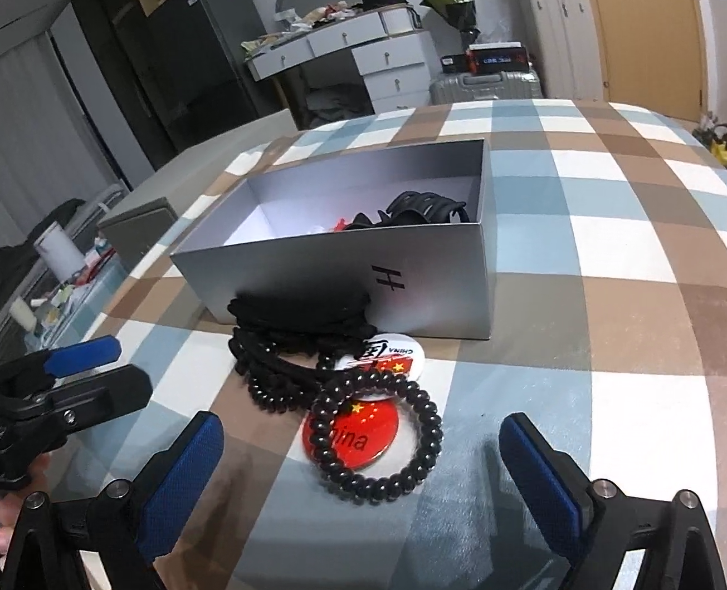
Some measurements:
Which of point (221, 281) and point (289, 417) is at the front, depth-wise?
=> point (289, 417)
Tell me the distance from the camera to point (544, 296). Use millimeters. Just the number.
=> 160
Camera-to-point (408, 503) range in millimeters? Just the number.
=> 110
Quick check: how far is point (467, 411) from point (544, 296) in millimeters? Just the number.
=> 75
